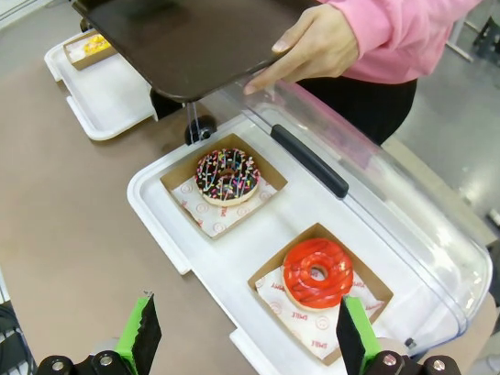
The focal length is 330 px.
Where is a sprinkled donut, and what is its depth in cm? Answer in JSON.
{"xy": [227, 175], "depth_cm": 47.7}
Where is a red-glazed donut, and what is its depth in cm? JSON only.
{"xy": [323, 255], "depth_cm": 40.8}
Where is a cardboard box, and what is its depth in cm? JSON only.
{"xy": [383, 294], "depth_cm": 39.7}
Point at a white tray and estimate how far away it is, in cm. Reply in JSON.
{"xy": [108, 100], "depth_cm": 61.9}
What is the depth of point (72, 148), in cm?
56.2
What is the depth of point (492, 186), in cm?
159.2
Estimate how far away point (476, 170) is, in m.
1.649
